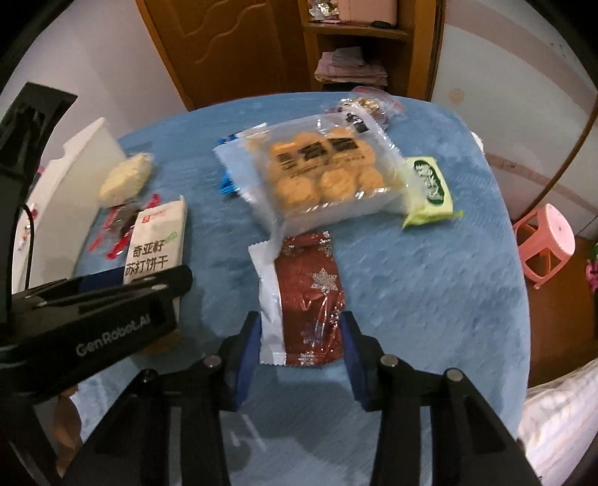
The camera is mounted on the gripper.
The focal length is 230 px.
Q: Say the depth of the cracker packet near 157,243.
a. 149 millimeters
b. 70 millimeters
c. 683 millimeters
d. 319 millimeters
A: a
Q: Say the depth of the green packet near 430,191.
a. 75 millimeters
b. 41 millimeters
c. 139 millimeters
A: c
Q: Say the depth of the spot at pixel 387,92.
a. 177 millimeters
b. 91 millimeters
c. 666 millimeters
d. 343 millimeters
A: c
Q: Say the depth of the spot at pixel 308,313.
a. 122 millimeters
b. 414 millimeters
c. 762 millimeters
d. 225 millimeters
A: a
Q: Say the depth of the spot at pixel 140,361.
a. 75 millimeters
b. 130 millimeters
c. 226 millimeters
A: b
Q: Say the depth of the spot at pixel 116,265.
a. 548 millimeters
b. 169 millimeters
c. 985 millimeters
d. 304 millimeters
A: b
